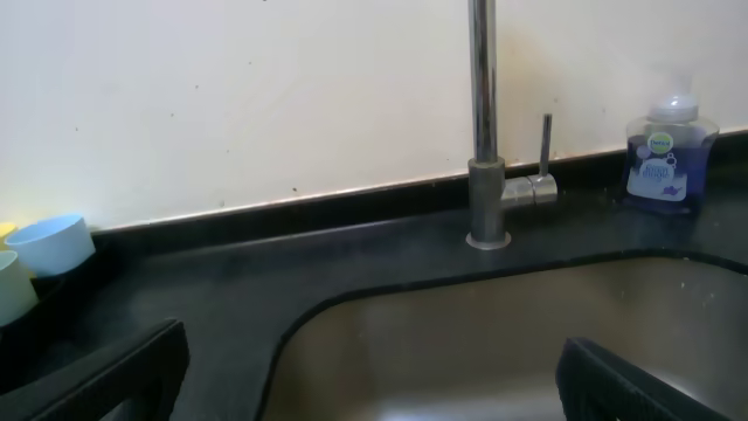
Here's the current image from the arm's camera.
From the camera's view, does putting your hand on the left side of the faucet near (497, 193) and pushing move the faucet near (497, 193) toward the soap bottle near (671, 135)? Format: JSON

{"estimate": "yes"}

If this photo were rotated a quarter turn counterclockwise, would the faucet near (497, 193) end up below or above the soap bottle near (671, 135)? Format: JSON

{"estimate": "below"}

